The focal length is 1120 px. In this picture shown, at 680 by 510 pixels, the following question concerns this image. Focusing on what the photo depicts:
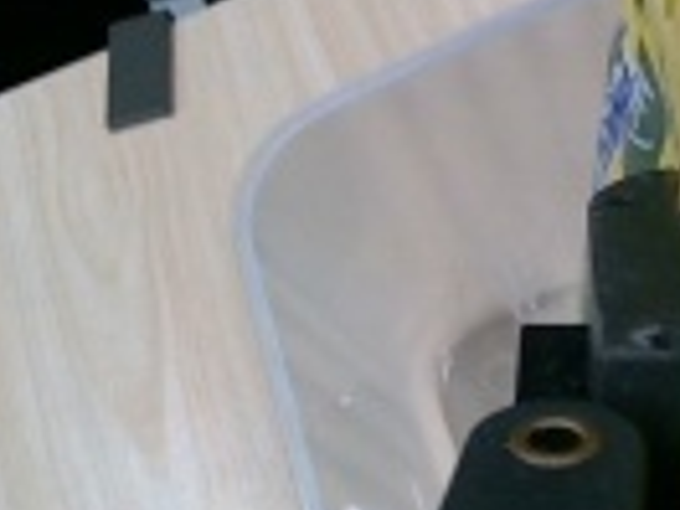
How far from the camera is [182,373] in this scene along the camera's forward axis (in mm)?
321

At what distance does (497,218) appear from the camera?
26.5 cm

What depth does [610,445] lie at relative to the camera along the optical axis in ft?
0.224

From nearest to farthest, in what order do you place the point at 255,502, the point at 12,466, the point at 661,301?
the point at 661,301 → the point at 255,502 → the point at 12,466

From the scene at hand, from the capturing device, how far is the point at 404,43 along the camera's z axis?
1.152 ft

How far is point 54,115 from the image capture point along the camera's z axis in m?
0.387

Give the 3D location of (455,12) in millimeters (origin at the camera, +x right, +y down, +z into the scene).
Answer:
(37, -76, 350)

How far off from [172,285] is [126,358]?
2.3 cm

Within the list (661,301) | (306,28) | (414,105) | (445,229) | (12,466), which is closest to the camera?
(661,301)

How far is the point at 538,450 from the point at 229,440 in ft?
0.794

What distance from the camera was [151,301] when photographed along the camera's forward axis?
336 mm

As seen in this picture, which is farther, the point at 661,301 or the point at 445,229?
the point at 445,229

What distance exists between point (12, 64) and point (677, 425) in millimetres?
1039

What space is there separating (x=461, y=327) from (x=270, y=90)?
0.370ft

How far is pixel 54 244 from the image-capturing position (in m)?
0.359

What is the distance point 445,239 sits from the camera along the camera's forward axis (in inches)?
10.45

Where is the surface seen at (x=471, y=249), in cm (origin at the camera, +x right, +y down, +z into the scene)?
(3.2, -0.1, 27.2)

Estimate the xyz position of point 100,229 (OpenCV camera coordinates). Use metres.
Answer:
(-0.069, -0.008, 0.356)

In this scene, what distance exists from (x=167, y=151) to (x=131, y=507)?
0.363ft

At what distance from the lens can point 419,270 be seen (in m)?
0.269

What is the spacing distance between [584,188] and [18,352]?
0.173 m

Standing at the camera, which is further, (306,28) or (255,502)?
(306,28)

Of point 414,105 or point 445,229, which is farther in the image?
point 445,229
